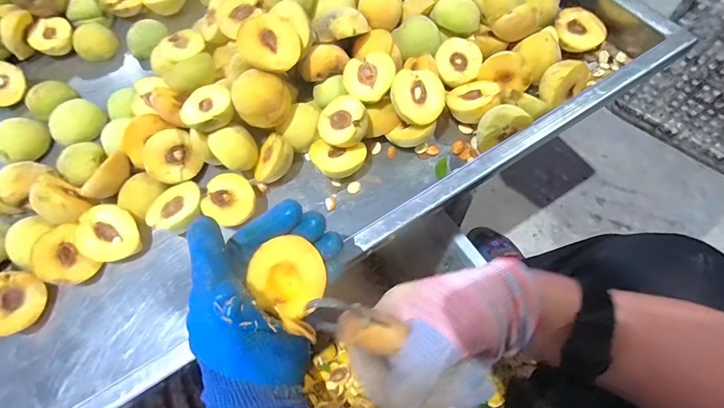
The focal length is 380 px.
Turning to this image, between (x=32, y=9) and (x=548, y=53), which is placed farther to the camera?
(x=32, y=9)

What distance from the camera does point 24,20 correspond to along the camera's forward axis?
55.2cm

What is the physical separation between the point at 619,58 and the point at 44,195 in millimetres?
678

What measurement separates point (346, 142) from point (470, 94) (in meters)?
0.16

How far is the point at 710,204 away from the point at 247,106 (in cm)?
97.4

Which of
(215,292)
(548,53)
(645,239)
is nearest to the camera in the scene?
(215,292)

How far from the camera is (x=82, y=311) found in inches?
15.66

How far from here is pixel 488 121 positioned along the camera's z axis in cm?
39.7

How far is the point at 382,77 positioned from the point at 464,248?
258 mm

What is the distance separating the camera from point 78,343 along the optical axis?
0.38 m

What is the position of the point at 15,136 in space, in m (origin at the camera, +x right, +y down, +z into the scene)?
(-0.425, -0.083, 0.468)

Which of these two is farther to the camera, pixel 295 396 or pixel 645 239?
pixel 645 239

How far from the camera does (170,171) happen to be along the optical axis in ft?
1.40

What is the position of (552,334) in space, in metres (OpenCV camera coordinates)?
(0.128, 0.088, 0.257)

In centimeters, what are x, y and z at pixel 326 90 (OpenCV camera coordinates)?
(-4.0, -13.0, 43.5)

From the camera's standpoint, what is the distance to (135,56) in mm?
545

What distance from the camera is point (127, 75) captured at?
1.775ft

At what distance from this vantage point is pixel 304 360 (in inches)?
10.49

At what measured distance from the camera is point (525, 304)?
0.26m

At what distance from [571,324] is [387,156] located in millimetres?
259

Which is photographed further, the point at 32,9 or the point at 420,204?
the point at 32,9

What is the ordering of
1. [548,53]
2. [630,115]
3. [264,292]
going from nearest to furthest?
1. [264,292]
2. [548,53]
3. [630,115]

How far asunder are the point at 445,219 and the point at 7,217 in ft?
1.80
